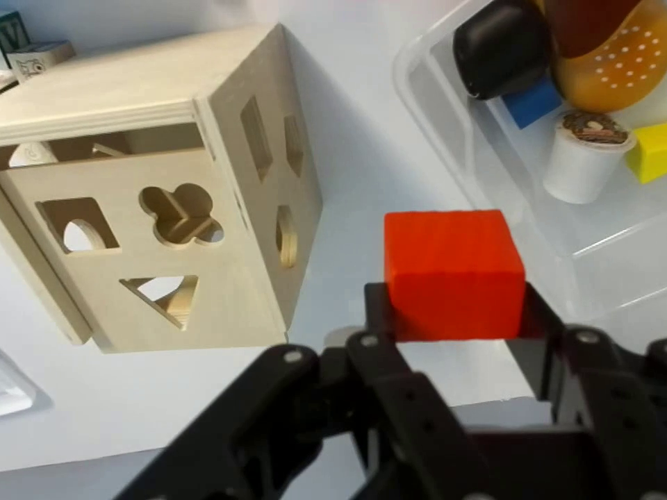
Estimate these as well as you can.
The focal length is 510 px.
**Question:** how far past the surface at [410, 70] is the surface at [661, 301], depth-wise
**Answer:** ~8.7 cm

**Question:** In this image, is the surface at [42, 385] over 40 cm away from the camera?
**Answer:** Yes

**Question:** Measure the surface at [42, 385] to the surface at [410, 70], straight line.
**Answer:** ~54.6 cm

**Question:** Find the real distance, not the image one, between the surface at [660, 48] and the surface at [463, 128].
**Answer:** ~12.4 cm

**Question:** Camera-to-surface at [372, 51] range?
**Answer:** ~33.2 cm

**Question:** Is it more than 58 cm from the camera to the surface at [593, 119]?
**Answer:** No

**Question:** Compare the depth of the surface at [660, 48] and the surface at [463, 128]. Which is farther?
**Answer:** The surface at [463, 128]

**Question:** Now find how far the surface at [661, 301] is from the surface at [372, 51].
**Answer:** ~32.2 cm

